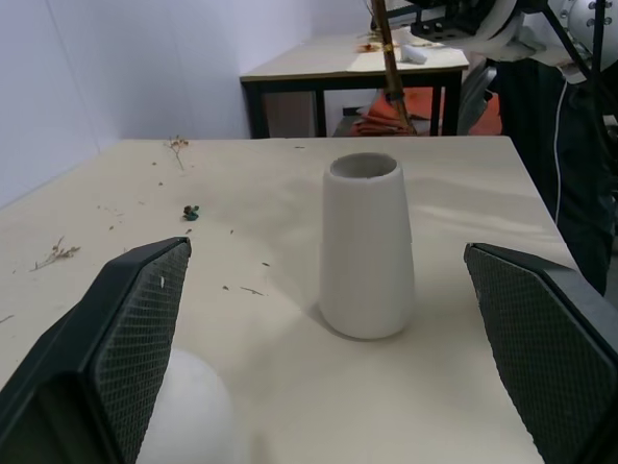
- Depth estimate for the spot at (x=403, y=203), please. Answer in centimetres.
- 27.3 cm
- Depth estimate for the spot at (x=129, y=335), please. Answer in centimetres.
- 6.7 cm
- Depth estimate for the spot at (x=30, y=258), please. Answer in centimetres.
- 46.0 cm
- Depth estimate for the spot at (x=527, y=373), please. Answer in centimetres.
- 7.7 cm
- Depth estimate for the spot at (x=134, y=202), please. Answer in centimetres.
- 56.9 cm
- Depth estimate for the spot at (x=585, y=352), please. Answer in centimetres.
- 6.3 cm
